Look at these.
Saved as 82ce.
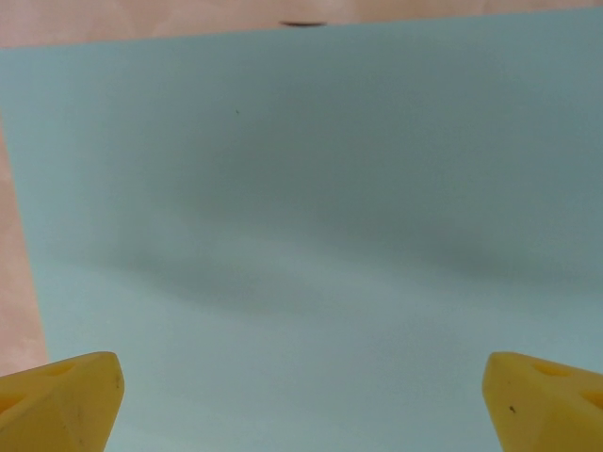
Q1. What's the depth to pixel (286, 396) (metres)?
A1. 0.130 m from the camera.

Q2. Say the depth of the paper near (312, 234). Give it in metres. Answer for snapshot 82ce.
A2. 0.119 m from the camera.

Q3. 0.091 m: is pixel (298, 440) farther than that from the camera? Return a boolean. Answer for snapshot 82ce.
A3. True

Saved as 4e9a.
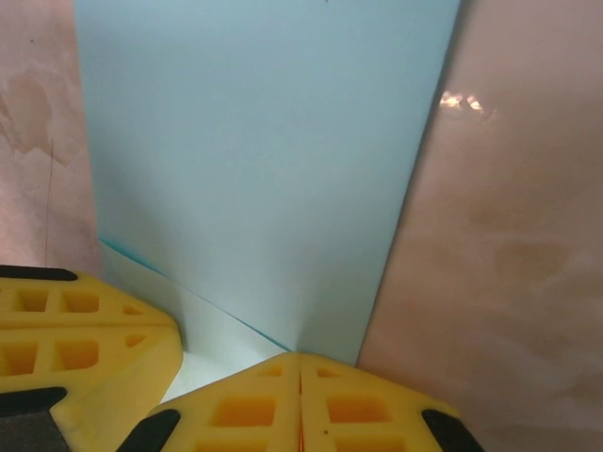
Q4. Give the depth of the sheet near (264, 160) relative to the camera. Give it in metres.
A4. That's 0.078 m.

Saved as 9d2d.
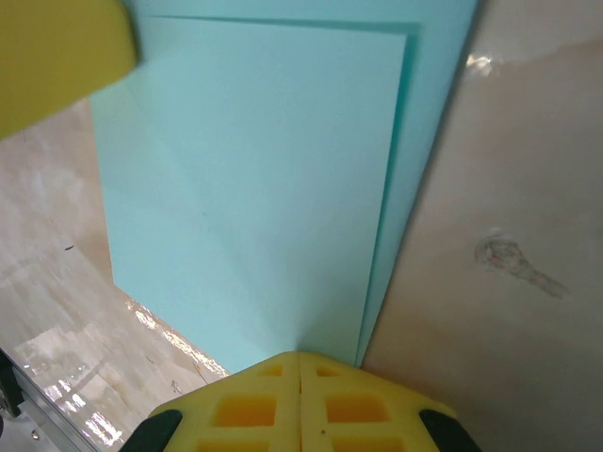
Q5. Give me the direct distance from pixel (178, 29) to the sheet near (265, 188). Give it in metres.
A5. approx 0.037 m

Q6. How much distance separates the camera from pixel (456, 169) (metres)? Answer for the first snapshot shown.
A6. Maybe 0.115 m.

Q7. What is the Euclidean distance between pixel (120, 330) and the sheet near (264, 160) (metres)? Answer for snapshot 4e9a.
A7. Estimated: 0.063 m.

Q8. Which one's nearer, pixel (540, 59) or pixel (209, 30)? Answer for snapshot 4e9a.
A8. Pixel (540, 59) is closer.

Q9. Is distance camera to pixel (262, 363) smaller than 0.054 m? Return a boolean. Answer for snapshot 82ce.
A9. False

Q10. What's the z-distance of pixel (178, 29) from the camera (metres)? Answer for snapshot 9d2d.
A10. Estimated at 0.076 m.

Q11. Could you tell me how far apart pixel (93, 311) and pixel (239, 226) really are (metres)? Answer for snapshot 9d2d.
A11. Around 0.107 m.

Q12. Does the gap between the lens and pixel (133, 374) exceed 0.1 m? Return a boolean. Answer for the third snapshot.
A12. True

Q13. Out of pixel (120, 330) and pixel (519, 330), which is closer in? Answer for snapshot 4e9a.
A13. The closer one is pixel (519, 330).

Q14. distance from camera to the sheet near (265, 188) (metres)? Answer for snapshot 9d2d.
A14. Close to 0.078 m.

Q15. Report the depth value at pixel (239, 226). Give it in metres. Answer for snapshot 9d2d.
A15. Maybe 0.087 m.

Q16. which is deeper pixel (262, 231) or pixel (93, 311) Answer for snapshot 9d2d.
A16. Pixel (93, 311) is further away.

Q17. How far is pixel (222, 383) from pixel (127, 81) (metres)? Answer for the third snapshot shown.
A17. 0.075 m or so.

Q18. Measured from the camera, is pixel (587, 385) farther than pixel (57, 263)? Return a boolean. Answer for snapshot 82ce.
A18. False

